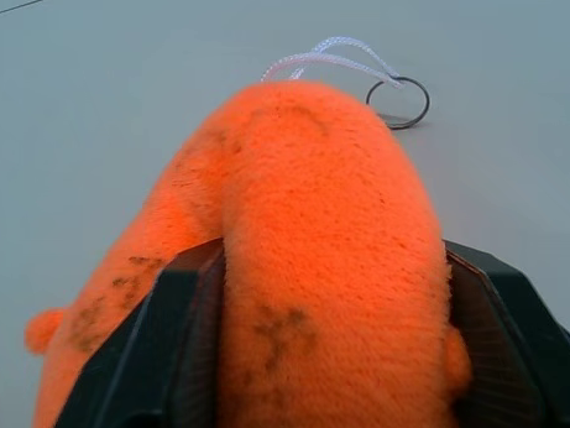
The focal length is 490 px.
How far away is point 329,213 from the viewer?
0.079 metres

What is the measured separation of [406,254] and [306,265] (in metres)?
0.016

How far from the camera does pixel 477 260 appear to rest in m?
0.080

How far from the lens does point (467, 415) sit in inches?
2.88

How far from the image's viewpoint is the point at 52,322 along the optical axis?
0.119 meters

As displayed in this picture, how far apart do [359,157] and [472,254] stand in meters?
0.026

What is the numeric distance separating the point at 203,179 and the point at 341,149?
30 millimetres

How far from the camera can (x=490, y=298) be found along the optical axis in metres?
0.069

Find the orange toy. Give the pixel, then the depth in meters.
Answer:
(320,271), 0.074 meters

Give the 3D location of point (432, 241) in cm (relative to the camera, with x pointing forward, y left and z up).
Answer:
(8.0, -2.4, -0.5)

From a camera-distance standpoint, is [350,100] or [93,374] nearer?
[93,374]

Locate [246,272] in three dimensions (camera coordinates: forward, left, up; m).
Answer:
(0.078, 0.006, -0.009)

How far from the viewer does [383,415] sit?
0.067 m

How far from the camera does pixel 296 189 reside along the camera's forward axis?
8.2cm

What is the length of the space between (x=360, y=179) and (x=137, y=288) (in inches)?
1.76

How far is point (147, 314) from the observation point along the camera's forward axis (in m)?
0.067

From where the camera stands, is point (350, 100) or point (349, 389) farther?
point (350, 100)

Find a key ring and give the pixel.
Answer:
(399, 104)
